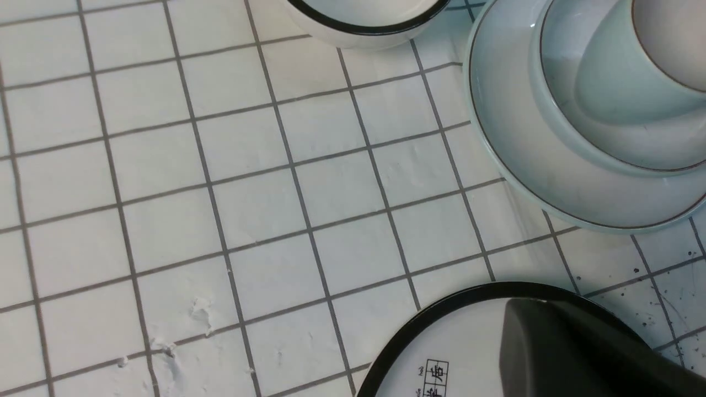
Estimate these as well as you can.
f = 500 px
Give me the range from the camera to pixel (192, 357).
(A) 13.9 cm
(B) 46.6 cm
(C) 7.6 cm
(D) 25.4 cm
(D) 25.4 cm

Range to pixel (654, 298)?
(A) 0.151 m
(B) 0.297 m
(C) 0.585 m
(B) 0.297 m

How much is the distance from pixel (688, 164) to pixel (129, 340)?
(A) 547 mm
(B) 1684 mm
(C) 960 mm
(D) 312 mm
(D) 312 mm

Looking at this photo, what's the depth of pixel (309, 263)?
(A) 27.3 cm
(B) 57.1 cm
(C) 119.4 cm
(A) 27.3 cm

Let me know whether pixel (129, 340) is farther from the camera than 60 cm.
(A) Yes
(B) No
(B) No

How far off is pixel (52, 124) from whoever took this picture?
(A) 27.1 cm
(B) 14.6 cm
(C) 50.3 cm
(A) 27.1 cm

